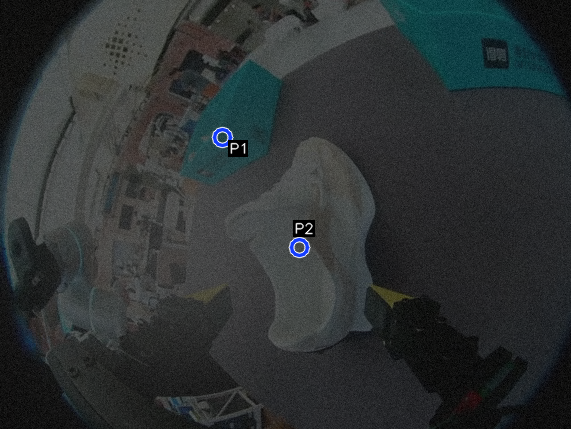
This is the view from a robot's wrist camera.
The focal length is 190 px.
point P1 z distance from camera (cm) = 36.8
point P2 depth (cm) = 19.9
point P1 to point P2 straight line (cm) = 32.2
